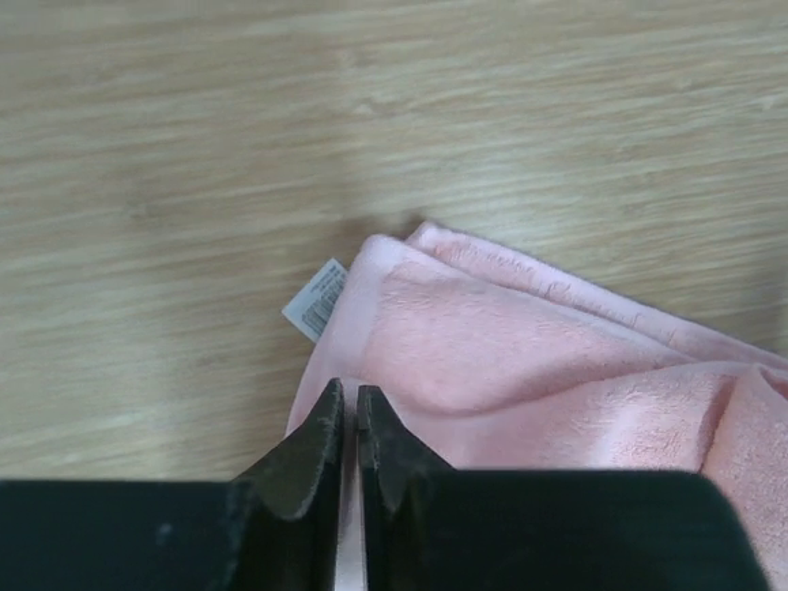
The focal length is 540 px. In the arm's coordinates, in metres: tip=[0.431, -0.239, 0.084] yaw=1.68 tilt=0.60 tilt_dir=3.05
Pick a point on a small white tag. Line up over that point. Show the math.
Small white tag: pixel (308, 312)
Spot straight below the gripper: (337, 343)
Gap right in the image ≈ -0.009 m
Gap up in the image ≈ 0.006 m
Image right, in the arm's axes = (cos(yaw), sin(yaw)) = (cos(1.68), sin(1.68)) = (-0.109, 0.994)
Image up, in the arm's axes = (-sin(yaw), cos(yaw)) = (-0.994, -0.109)
Move = gap right * image right + gap up * image up = -0.009 * (-0.109, 0.994) + 0.006 * (-0.994, -0.109) = (-0.005, -0.010) m
Target = tip + move = (0.431, -0.239) + (-0.005, -0.010) = (0.426, -0.249) m
Length of the move = sqrt((-0.005)^2 + (-0.010)^2) = 0.011 m
Lined up already (within 0.02 m)? 0.011 < 0.02, so yes
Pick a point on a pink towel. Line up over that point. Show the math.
Pink towel: pixel (515, 364)
Spot straight below the gripper: (337, 343)
Gap right in the image ≈ 0.070 m
Gap up in the image ≈ -0.013 m
Image right, in the arm's axes = (cos(yaw), sin(yaw)) = (cos(1.68), sin(1.68)) = (-0.109, 0.994)
Image up, in the arm's axes = (-sin(yaw), cos(yaw)) = (-0.994, -0.109)
Move = gap right * image right + gap up * image up = 0.070 * (-0.109, 0.994) + (-0.013) * (-0.994, -0.109) = (0.005, 0.071) m
Target = tip + move = (0.431, -0.239) + (0.005, 0.071) = (0.436, -0.168) m
Length of the move = sqrt(0.005^2 + 0.071^2) = 0.071 m
Lined up already (within 0.02 m)? 0.071 >= 0.02, so no
